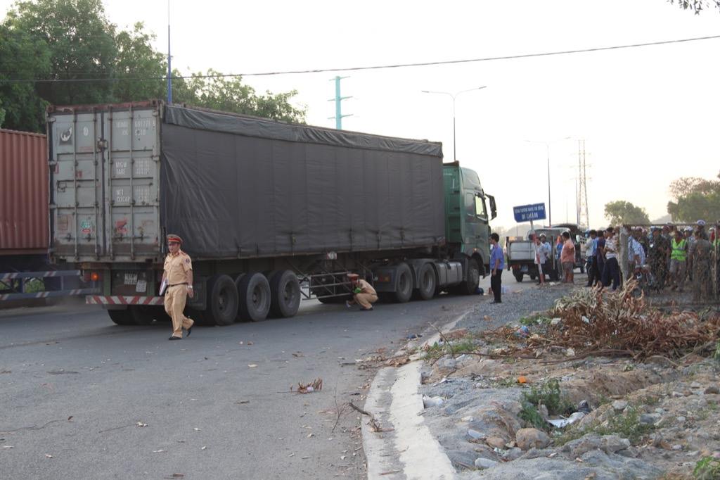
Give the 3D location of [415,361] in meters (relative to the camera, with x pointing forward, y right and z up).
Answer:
(10.41, 0.67, -1.46)

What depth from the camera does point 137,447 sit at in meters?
6.47

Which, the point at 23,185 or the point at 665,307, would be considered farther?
the point at 23,185

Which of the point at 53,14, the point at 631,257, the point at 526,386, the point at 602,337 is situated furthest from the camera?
the point at 53,14

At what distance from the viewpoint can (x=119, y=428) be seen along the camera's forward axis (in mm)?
7074

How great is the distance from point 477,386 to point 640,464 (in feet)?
9.58

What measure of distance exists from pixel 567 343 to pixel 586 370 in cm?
143

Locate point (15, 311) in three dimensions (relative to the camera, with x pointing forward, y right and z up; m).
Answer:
(21.02, -8.38, -1.74)

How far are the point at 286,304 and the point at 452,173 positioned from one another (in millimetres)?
8731

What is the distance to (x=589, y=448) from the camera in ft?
17.9

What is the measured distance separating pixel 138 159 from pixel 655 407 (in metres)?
10.7

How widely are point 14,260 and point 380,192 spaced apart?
869 cm

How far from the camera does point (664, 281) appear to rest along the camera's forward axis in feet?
55.3

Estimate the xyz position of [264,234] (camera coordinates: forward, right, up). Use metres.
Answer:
(17.08, -1.90, 0.10)

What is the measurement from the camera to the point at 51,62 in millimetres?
30250

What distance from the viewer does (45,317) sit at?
1862 centimetres

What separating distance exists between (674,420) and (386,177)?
15.7 m

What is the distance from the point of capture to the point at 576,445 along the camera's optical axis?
5527mm

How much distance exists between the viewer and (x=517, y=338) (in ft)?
36.2

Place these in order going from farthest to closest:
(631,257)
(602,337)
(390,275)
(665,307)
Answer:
(390,275) > (631,257) > (665,307) > (602,337)

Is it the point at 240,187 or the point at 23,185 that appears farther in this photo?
the point at 23,185

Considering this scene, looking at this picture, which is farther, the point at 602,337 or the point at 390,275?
the point at 390,275

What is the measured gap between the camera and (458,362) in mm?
9773
